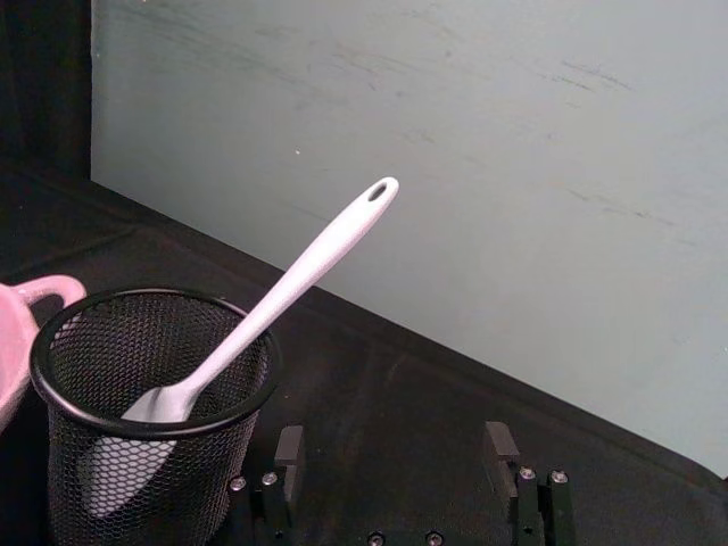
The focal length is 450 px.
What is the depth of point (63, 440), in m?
0.148
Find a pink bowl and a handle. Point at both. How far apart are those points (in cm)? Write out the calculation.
Pink bowl: at (18, 329), depth ≈ 21.2 cm
Handle: at (355, 221), depth ≈ 19.5 cm
Offset across the image ≈ 16.9 cm
Depth offset = 21.2 − 19.5 = 1.7 cm
Distance = √(offset across the image² + depth offset²) = √(16.9² + 1.7²) = 17.0 cm
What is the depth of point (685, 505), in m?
0.341
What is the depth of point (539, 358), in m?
0.746
